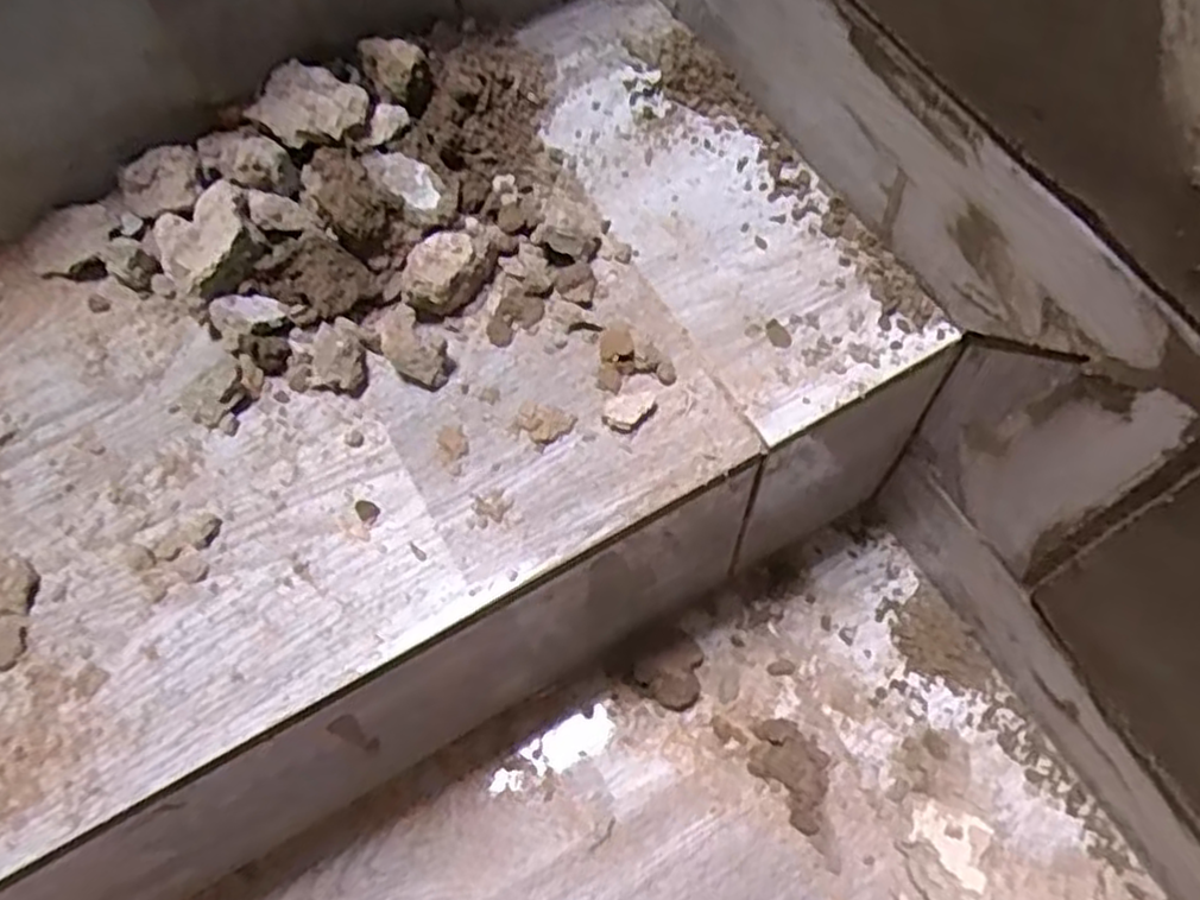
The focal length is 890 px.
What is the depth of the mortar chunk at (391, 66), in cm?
38.8
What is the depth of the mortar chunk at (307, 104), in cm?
38.6
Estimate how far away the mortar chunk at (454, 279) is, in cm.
36.5
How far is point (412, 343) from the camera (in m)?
0.346
